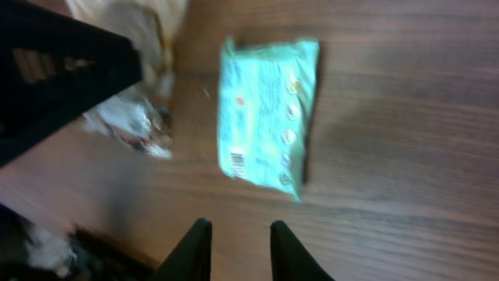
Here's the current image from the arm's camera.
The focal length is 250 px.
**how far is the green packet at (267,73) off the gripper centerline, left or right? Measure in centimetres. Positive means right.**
1.4

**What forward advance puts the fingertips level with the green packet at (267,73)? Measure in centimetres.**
11.0

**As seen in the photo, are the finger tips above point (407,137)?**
no

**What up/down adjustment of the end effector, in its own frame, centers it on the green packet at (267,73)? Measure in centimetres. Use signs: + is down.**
-3.9

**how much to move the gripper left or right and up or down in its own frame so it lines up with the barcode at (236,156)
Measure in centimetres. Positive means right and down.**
[-1.0, 3.4]

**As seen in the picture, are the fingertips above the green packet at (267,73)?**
no

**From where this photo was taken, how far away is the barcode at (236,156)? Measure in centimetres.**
22.0

